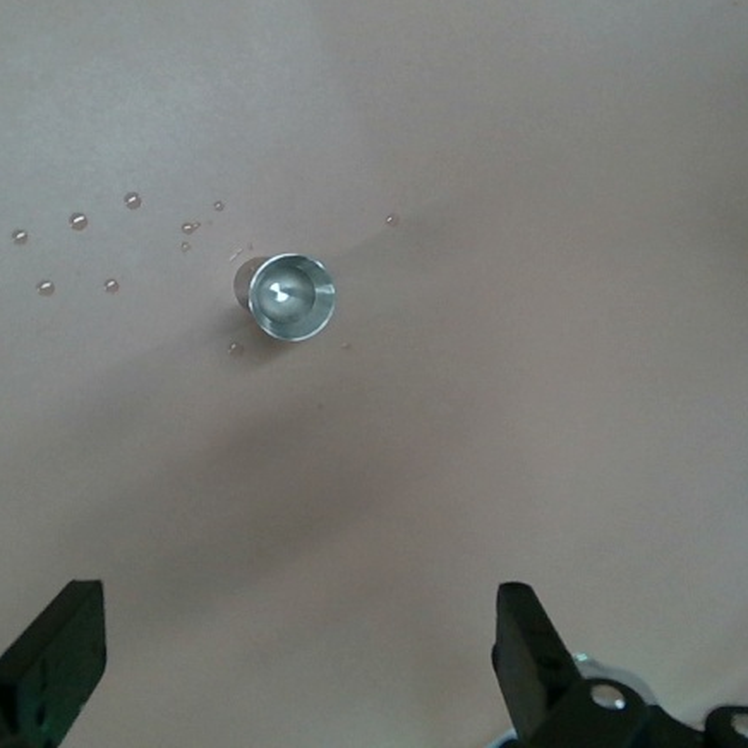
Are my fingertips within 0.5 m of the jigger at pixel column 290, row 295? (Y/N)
Y

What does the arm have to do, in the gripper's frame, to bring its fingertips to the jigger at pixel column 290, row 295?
left: 0.021 m, then up: 0.070 m, then forward: 0.215 m

